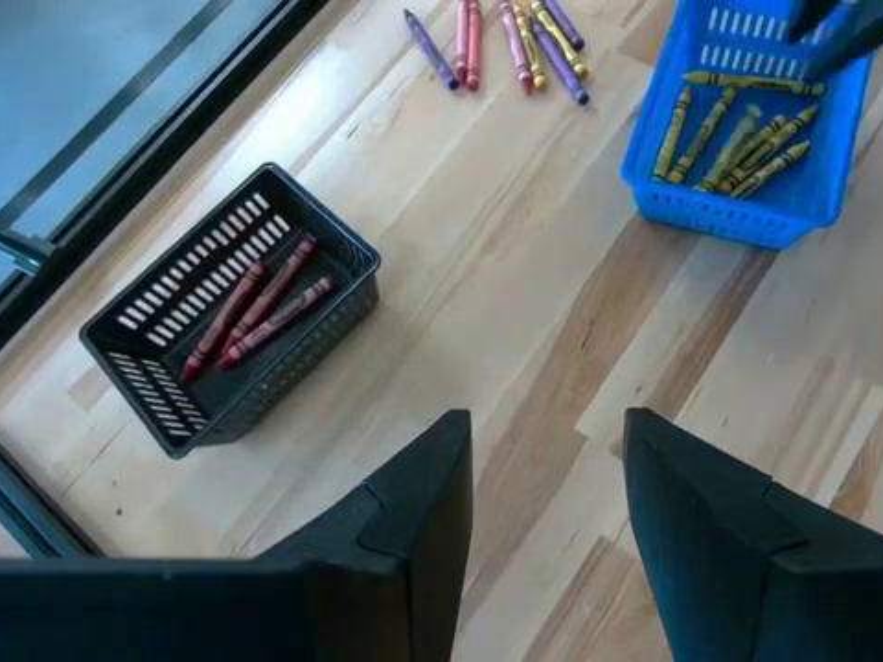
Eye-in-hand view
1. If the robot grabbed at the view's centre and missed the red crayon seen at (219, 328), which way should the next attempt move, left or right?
left
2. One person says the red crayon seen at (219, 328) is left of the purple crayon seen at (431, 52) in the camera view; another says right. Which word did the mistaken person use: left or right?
right
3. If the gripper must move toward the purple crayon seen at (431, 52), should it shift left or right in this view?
left
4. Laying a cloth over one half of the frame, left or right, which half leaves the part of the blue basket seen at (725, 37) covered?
right
